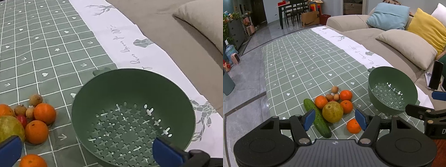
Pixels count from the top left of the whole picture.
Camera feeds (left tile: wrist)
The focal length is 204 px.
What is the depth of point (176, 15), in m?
0.672
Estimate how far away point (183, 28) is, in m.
0.621
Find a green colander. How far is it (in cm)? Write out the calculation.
Location: (133, 121)
Edges: (85, 149), (178, 86)
Size in pixels = sqrt((178 - 85)^2 + (149 - 86)^2) = 112 px
True size ≈ 19.7 cm
Depth = focal length * true size / size in pixels = 204 * 19.7 / 112 = 35.9 cm
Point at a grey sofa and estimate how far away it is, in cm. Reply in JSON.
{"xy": [186, 34], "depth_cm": 59.5}
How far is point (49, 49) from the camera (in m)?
0.575
